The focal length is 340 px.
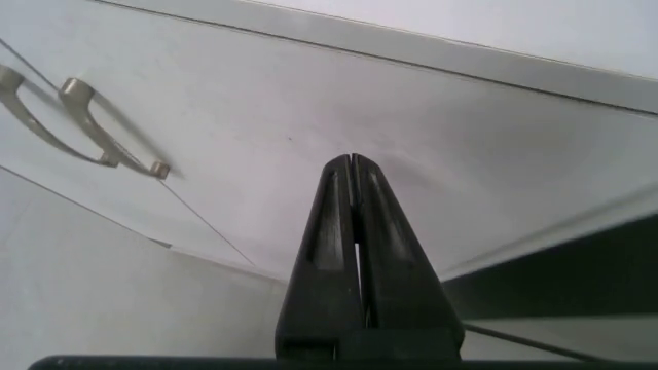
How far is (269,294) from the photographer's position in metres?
0.889

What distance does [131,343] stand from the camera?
776mm

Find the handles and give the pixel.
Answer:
(98, 130)

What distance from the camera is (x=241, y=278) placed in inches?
35.51

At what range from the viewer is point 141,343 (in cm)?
79.1
